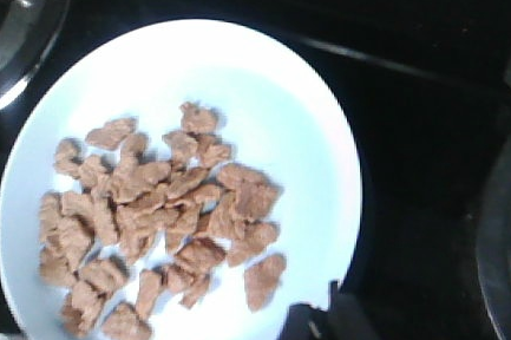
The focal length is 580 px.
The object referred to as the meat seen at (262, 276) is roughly 0.026 m long.
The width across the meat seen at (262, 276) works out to 0.016 m.
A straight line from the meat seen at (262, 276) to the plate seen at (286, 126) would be 0.073 m long.
